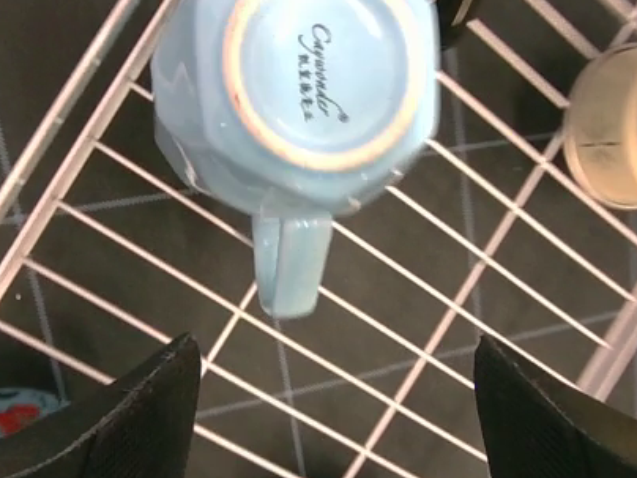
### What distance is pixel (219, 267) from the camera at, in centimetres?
It's roughly 29.9 centimetres from the lens.

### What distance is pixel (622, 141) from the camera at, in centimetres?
It's roughly 24.9 centimetres from the lens.

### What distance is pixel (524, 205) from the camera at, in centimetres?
It's roughly 33.1 centimetres from the lens.

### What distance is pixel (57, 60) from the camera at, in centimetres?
It's roughly 27.5 centimetres from the lens.

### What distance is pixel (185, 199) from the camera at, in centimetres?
It's roughly 29.2 centimetres from the lens.

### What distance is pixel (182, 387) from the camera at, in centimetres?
It's roughly 13.0 centimetres from the lens.

